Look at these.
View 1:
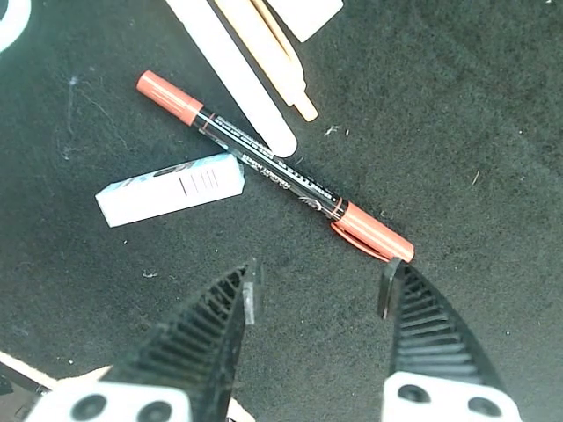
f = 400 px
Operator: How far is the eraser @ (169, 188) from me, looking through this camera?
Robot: 17.8 cm
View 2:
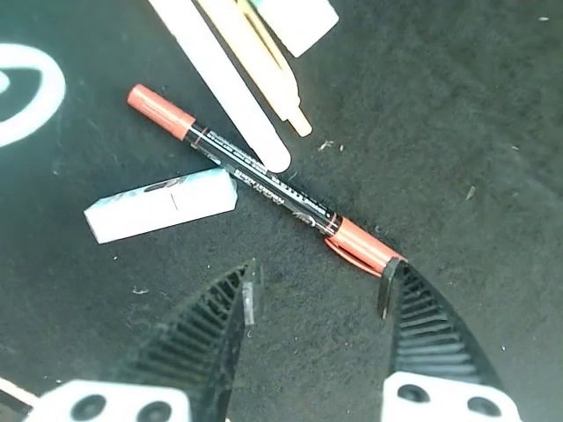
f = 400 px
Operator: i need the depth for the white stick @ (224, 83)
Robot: 16.7 cm
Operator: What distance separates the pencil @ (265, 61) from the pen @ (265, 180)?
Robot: 5.1 cm
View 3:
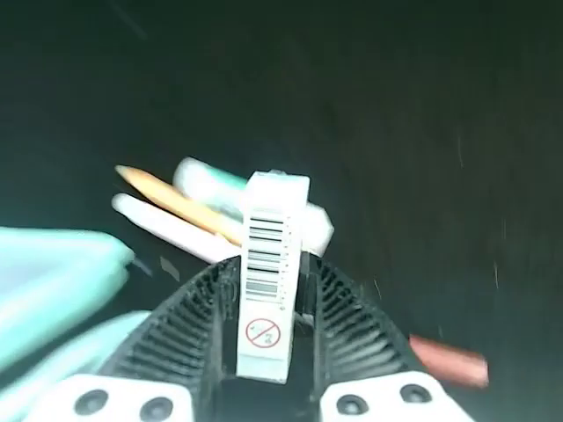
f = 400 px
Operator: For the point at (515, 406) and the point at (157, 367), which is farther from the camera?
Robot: the point at (515, 406)
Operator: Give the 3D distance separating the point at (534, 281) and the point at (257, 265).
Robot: 19.1 cm
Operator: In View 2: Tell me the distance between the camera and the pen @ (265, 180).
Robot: 18.1 cm
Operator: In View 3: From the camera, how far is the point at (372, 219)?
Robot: 24.6 cm
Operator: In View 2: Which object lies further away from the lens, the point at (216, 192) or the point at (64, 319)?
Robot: the point at (64, 319)
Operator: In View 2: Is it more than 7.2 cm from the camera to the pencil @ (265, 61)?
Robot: yes
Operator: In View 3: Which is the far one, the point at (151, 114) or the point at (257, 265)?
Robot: the point at (151, 114)
